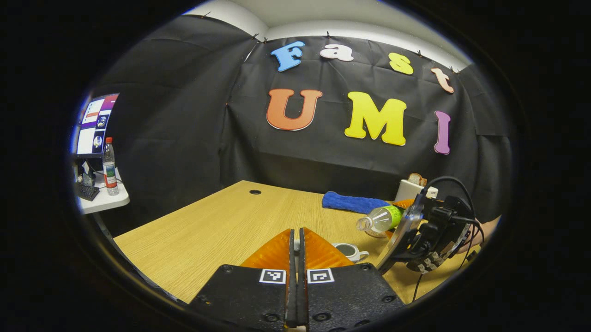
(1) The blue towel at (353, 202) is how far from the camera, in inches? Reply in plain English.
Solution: The blue towel at (353, 202) sits about 23.3 inches away.
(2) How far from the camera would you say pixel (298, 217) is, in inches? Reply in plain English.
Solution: I'd estimate 17.7 inches.
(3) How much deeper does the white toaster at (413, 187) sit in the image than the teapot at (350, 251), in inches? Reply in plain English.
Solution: 10.4 inches more distance.
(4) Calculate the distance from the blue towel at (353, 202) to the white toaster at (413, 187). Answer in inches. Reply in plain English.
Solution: Estimated: 11.3 inches.
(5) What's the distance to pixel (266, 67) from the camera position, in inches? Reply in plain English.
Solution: Roughly 31.2 inches.
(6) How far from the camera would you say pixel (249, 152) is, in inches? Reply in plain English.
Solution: It's about 31.5 inches away.
